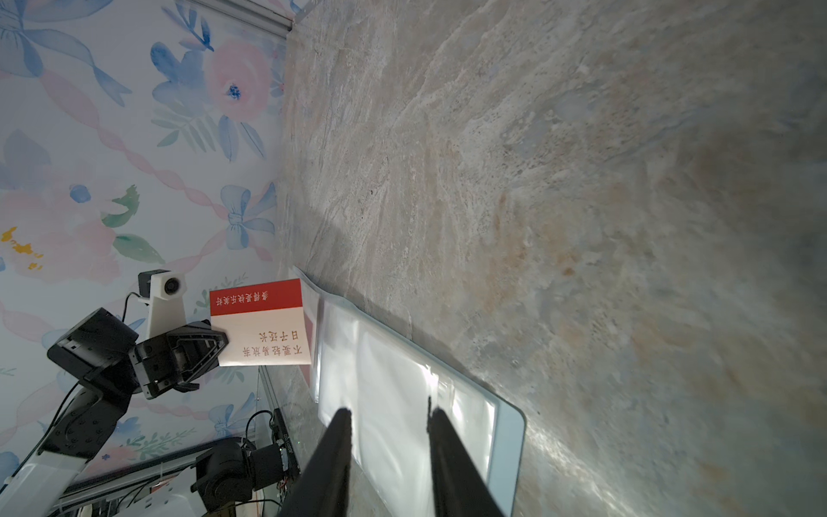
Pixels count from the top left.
| gripper approach distance the card | 9 in. |
| the card lateral side vs the fingertips | Left. |
